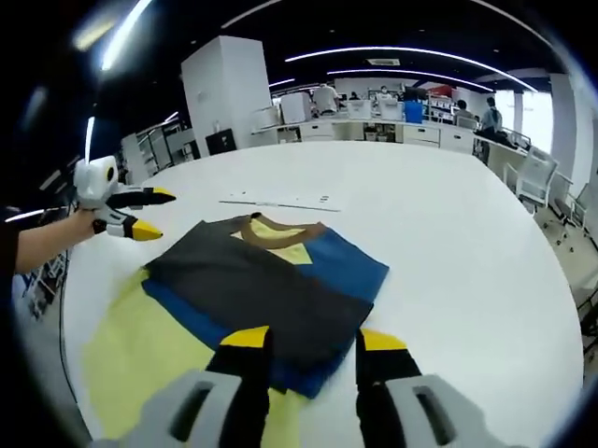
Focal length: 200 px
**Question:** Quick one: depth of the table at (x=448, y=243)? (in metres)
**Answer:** That's 0.220m.

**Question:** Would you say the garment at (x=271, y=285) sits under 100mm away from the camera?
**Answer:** no

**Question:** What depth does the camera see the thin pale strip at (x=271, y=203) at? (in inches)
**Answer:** 14.7in from the camera.

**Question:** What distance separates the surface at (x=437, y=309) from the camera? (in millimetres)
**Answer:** The surface at (x=437, y=309) sits about 153mm away.

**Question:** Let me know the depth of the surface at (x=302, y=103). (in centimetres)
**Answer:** 190.8cm, roughly.

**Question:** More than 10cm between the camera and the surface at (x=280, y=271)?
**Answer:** yes

